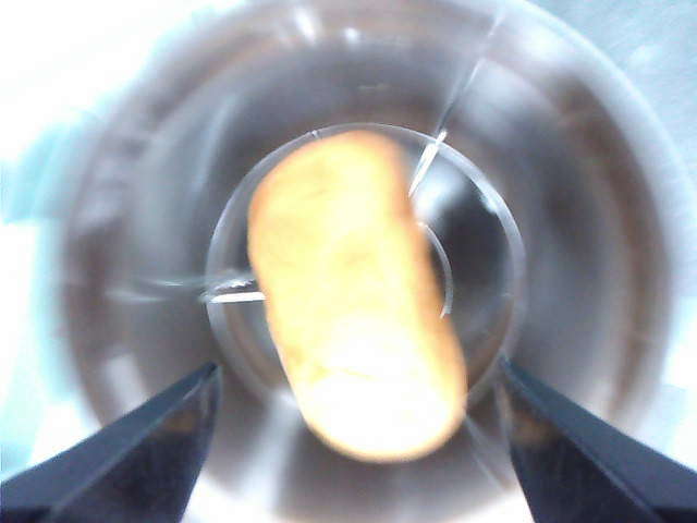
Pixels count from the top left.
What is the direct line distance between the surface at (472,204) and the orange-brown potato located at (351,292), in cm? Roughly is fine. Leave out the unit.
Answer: 9
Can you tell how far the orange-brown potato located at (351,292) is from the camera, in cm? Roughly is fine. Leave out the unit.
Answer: 13
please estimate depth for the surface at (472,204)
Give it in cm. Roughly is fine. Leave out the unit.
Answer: 20
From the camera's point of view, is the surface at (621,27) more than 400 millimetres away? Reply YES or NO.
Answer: NO
